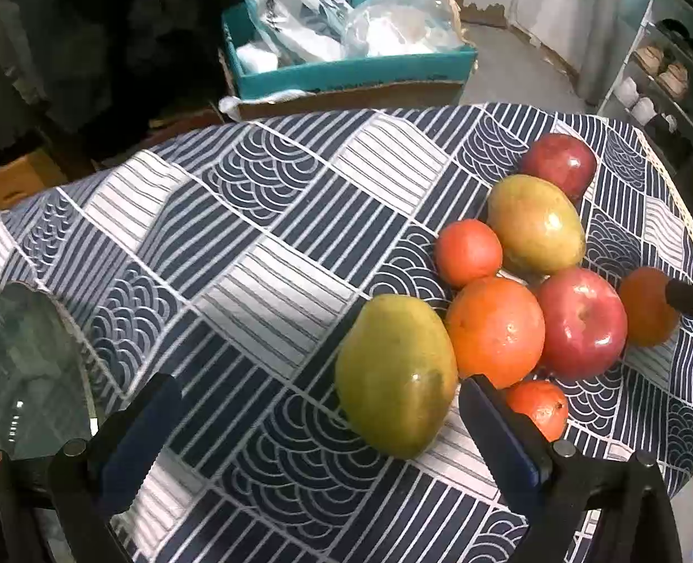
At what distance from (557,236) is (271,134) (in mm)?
226

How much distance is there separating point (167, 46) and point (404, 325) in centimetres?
55.3

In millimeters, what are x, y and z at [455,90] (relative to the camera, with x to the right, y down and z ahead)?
(176, -296, 452)

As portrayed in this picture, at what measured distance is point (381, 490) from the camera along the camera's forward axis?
16.3cm

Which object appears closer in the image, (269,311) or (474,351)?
(474,351)

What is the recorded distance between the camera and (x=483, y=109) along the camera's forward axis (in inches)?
11.05

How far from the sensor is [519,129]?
0.932ft

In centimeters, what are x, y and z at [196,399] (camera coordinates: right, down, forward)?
(-8.2, 6.6, 16.6)

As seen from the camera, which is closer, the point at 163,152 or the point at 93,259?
the point at 93,259

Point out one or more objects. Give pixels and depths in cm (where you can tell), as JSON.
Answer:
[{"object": "patterned tablecloth", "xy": [264, 259], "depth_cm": 21.6}, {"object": "darker apple", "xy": [558, 165], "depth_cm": 21.6}, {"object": "red apple", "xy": [581, 322], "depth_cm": 16.6}, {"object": "glass bowl", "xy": [10, 375]}, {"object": "teal box", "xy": [348, 66], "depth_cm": 36.5}, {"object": "green-yellow mango", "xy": [395, 375], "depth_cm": 14.4}]

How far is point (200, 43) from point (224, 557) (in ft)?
2.041

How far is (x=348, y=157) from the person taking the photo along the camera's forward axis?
0.826ft

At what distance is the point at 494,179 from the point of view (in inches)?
10.67

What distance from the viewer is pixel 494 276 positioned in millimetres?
187

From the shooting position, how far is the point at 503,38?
4.003 feet

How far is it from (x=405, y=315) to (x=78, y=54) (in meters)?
0.532

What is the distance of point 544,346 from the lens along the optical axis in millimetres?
179
